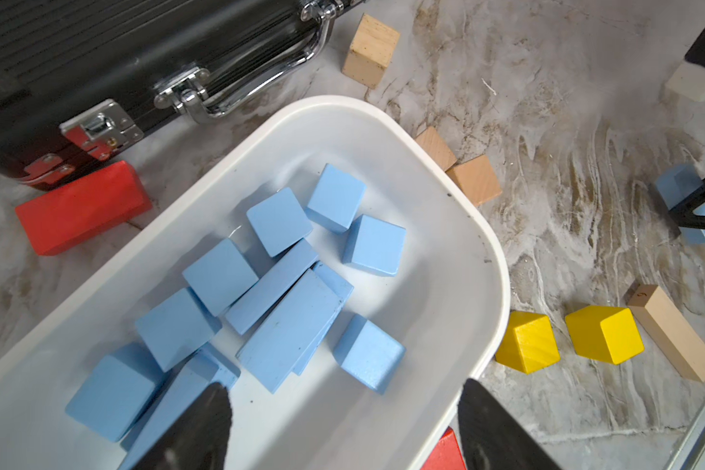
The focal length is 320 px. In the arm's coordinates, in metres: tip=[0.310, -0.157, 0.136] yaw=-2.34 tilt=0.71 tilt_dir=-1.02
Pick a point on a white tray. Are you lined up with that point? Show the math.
White tray: pixel (489, 263)
Spot straight below the gripper: (310, 343)
Gap right in the picture ≈ 0.098 m
Gap up in the picture ≈ 0.041 m
Picture right, in the arm's axes = (cos(yaw), sin(yaw)) = (cos(-2.34), sin(-2.34)) = (-0.696, -0.718)
Picture up, in the arm's axes = (-sin(yaw), cos(yaw)) = (0.718, -0.696)
Move = gap right × picture right + gap up × picture up = 0.098 × (-0.696, -0.718) + 0.041 × (0.718, -0.696) = (-0.039, -0.099) m
Target = tip + move = (0.310, -0.157) + (-0.039, -0.099) = (0.271, -0.256) m
Length of the move = √((-0.039)² + (-0.099)²) = 0.106 m
Lined up (within 0.02 m)? 0.106 ≥ 0.02, so no
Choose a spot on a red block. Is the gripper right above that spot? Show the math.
Red block: pixel (81, 209)
Spot straight below the gripper: (310, 343)
Gap right in the picture ≈ -0.130 m
Gap up in the picture ≈ 0.069 m
Picture right, in the arm's axes = (cos(yaw), sin(yaw)) = (cos(-2.34), sin(-2.34)) = (-0.696, -0.718)
Picture up, in the arm's axes = (-sin(yaw), cos(yaw)) = (0.718, -0.696)
Move = gap right × picture right + gap up × picture up = -0.130 × (-0.696, -0.718) + 0.069 × (0.718, -0.696) = (0.140, 0.045) m
Target = tip + move = (0.310, -0.157) + (0.140, 0.045) = (0.450, -0.112) m
Length of the move = √(0.140² + 0.045²) = 0.147 m
Lined up (within 0.02 m)? 0.147 ≥ 0.02, so no
